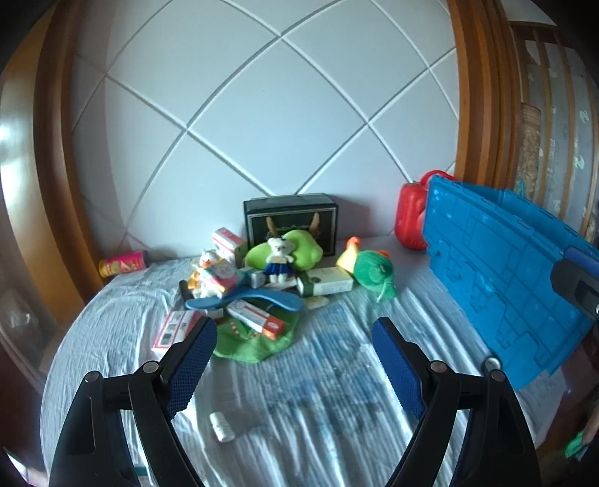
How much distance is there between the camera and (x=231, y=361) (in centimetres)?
41.9

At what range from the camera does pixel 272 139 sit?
0.656 meters

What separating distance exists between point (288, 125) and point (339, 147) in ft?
0.618

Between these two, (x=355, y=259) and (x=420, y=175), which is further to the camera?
(x=420, y=175)

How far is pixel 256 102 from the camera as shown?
1.914 feet

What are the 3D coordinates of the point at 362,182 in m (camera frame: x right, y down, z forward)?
(0.246, -0.269, 0.789)

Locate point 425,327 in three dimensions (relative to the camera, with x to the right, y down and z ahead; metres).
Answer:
(0.313, 0.172, 0.475)

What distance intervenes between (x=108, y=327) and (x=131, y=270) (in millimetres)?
263

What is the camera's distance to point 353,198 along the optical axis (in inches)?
32.08

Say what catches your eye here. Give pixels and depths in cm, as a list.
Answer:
- green cloth (253, 343): 45.2 cm
- small white bottle (222, 427): 28.2 cm
- lime plush (300, 251): 58.6 cm

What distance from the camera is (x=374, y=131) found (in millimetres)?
698

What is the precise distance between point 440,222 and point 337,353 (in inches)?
17.29

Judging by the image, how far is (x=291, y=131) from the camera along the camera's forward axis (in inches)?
25.74

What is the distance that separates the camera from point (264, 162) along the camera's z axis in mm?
689

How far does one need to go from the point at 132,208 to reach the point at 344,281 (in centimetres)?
73.5

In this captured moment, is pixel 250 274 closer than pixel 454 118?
Yes

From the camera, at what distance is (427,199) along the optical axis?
0.598 meters

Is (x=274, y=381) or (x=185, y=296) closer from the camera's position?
(x=274, y=381)
